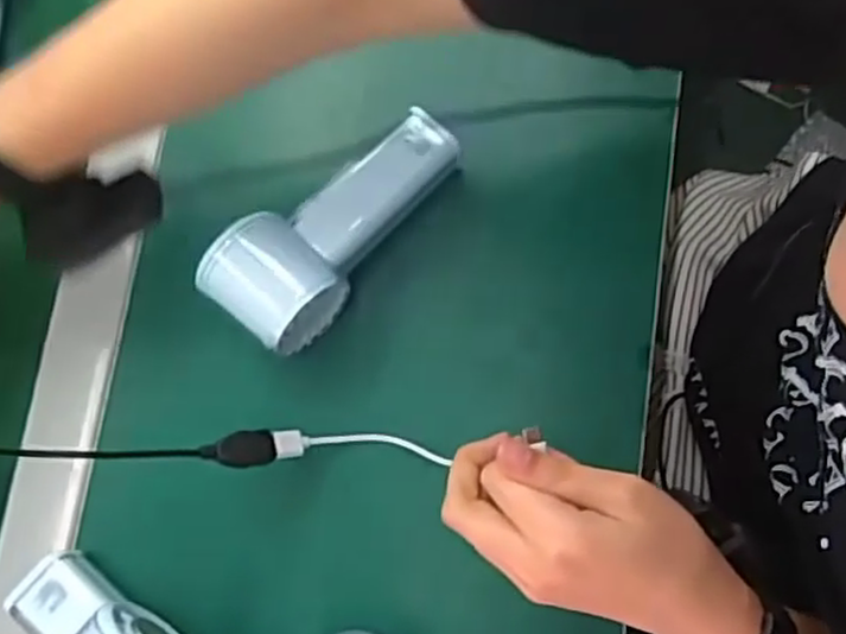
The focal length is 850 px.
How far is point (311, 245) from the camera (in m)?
0.430
